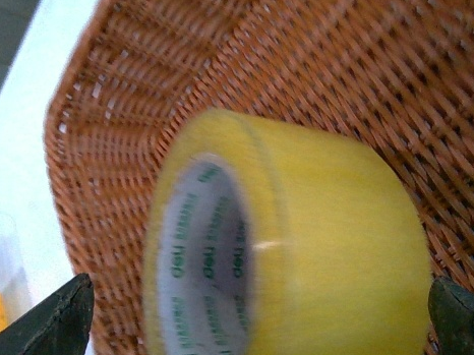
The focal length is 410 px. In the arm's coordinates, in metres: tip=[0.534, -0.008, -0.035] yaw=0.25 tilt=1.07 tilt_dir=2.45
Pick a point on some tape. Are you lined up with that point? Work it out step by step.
Tape: pixel (289, 274)
Spot straight below the gripper: (259, 286)
Offset right in the image ≈ 0.010 m
Offset up in the image ≈ 0.003 m
Image right, in the arm's axes = (cos(yaw), sin(yaw)) = (cos(0.25), sin(0.25)) = (0.969, 0.247)
Image up, in the arm's axes = (-sin(yaw), cos(yaw)) = (-0.247, 0.969)
Move = offset right * image right + offset up * image up = 0.010 * (0.969, 0.247) + 0.003 * (-0.247, 0.969) = (0.009, 0.005) m
Goal = tip + move = (0.534, -0.008) + (0.009, 0.005) = (0.543, -0.003) m
Length of the move = sqrt(0.009^2 + 0.005^2) = 0.010 m
Lined up (within 0.02 m)? 0.010 < 0.02, so yes
